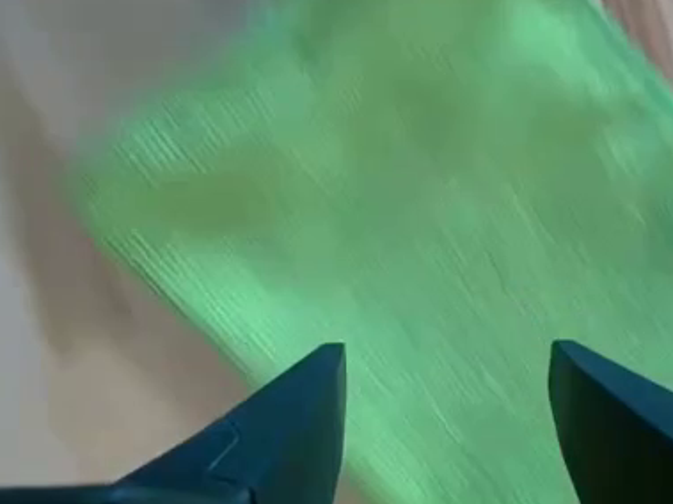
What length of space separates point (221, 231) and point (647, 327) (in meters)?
0.151

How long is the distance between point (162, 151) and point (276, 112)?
4.1cm

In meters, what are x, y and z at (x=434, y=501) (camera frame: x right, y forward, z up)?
(0.034, 0.197, -0.088)

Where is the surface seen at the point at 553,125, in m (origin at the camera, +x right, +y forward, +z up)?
(0.074, 0.191, 0.043)

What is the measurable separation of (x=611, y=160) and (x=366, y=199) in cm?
8.5

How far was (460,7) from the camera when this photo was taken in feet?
0.631

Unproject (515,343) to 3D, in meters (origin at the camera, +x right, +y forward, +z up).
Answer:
(0.062, 0.194, -0.032)

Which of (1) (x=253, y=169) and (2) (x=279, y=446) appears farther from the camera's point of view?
(1) (x=253, y=169)

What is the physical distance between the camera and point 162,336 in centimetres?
20.4

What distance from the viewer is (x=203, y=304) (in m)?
0.202

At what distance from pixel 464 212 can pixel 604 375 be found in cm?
11.5

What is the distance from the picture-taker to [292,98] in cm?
19.8

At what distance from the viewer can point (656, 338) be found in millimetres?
190

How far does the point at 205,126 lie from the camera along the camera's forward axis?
0.200 m

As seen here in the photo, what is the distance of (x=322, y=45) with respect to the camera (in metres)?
0.196

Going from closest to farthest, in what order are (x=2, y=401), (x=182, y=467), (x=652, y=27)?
(x=182, y=467), (x=652, y=27), (x=2, y=401)

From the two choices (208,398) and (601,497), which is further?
(208,398)

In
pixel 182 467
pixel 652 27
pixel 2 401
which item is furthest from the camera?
pixel 2 401

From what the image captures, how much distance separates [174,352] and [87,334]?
30mm

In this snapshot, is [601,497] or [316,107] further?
[316,107]

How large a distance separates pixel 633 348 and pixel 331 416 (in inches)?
5.73

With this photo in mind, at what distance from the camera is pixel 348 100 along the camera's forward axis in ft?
0.644

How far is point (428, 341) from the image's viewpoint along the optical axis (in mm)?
196
